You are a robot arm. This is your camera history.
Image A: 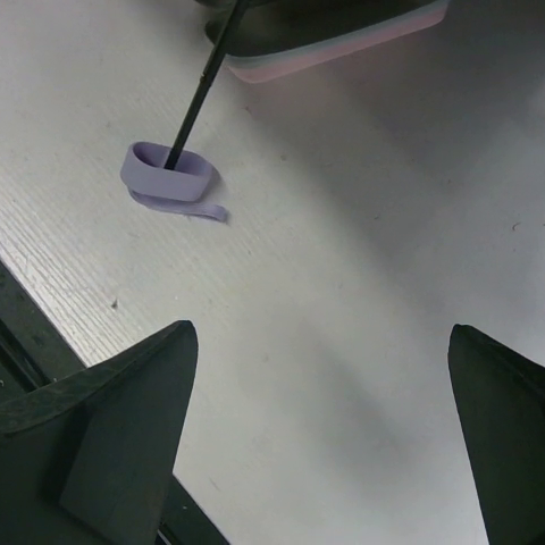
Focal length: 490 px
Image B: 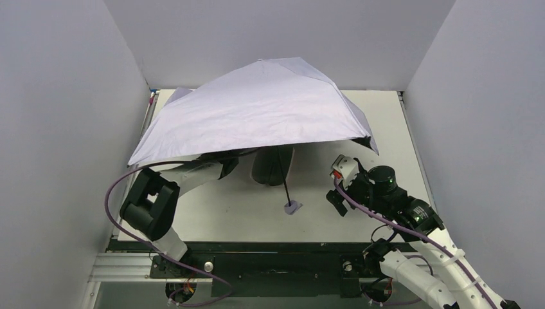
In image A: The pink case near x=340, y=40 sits 10in from the gripper's fingertips.
